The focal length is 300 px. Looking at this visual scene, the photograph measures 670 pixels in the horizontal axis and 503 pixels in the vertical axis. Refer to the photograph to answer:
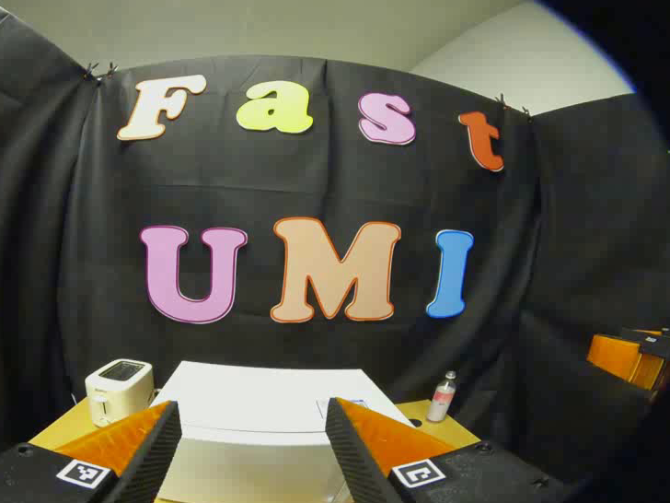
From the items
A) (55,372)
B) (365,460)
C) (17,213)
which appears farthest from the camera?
(55,372)

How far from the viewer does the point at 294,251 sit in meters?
0.764

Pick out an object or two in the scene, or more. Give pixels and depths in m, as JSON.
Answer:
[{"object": "white microwave oven", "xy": [264, 436], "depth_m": 0.307}]

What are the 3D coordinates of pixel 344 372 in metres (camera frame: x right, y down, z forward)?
(0.033, 0.287, 0.580)

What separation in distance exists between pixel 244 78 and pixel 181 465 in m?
1.151

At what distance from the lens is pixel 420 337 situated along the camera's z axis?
2.758ft

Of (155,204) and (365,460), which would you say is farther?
(155,204)

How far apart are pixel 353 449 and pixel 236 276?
2.288 ft

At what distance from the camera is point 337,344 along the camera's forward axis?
775 millimetres

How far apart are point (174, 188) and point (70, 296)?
0.513m

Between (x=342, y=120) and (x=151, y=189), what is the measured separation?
631mm

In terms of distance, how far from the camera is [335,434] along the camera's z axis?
12.2cm

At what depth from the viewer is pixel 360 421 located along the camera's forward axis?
0.114 metres

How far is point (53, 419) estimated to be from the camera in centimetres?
46.2

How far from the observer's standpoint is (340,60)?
93.0cm

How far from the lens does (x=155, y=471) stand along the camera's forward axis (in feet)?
0.217

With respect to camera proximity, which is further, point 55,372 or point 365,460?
point 55,372

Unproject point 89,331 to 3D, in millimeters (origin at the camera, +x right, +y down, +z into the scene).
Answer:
(-721, 271, 625)
